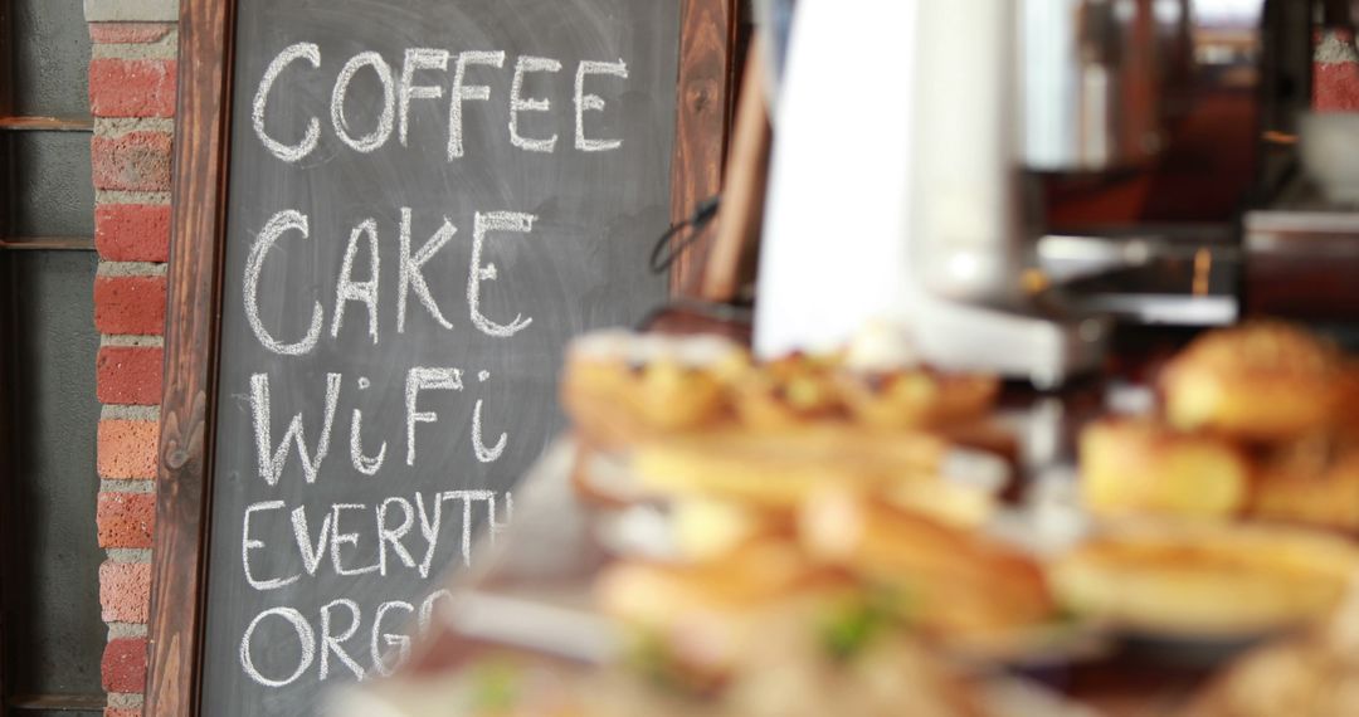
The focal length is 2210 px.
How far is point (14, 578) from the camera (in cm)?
280.2
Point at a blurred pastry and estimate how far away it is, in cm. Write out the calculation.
Pixel: (787, 462)
Edge pixels: (632, 467), (948, 454)
Size in the image = √((948 − 632)² + (467 − 454)²) = 316 px
True size ≈ 15.5 cm
Depth = focal length × true size ÷ size in the image = 2210 × 15.5 ÷ 316 = 108.4 cm
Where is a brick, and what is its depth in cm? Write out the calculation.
Pixel: (132, 87)
Edge pixels: (89, 86), (174, 87)
Size in the image = √((174 − 89)² + (87 − 86)²) = 85 px
True size ≈ 9.7 cm
Depth = focal length × true size ÷ size in the image = 2210 × 9.7 ÷ 85 = 252.2 cm
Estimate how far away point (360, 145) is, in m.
2.292
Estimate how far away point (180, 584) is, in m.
2.239
